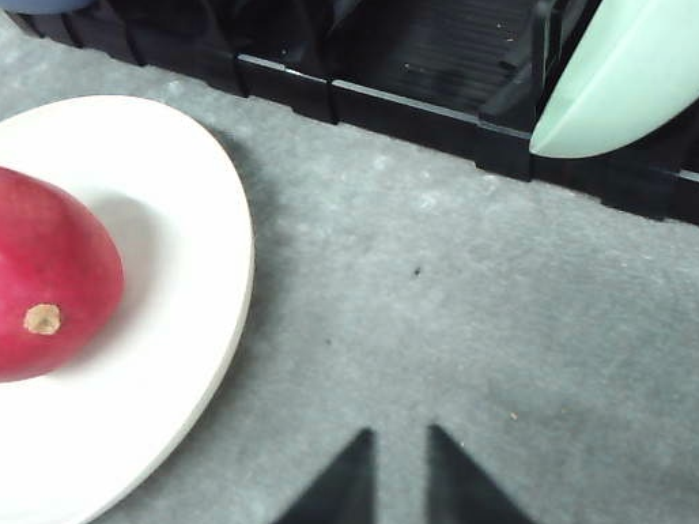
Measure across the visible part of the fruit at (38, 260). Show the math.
True size ≈ 6.9 cm
Edge pixels: (38, 180), (38, 374)
Apparent size = 374 - 180 = 194 px
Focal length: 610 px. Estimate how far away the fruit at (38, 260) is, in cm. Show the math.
Depth = focal length × true size / apparent size = 610 × 6.9 / 194 = 21.7 cm
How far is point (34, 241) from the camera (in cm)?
20.2
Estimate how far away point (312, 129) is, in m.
0.28
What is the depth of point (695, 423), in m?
0.19
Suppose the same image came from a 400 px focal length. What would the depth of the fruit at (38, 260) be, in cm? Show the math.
Depth = focal length × true size / apparent size = 400 × 6.9 / 194 = 14.2 cm
